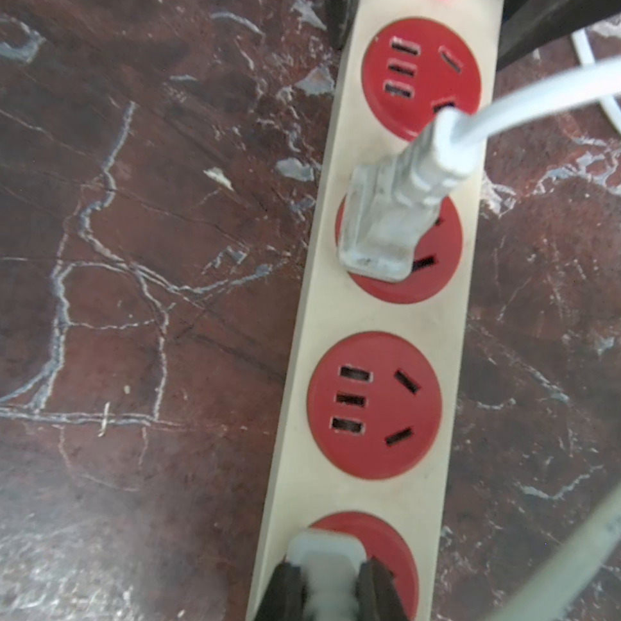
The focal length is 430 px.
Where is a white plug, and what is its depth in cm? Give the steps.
Pixel: (400, 188)
Opposite edges: (349, 270), (456, 110)
Size in pixels = sqrt((456 - 349)^2 + (270 - 110)^2) = 192 px
Real size: about 4.5 cm
Distance = focal length * real size / size in pixels = 430 * 4.5 / 192 = 10.1 cm
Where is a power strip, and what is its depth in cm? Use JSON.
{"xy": [392, 487], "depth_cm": 11.1}
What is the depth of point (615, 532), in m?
0.15
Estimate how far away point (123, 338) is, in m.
0.13
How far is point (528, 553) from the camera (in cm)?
15.7
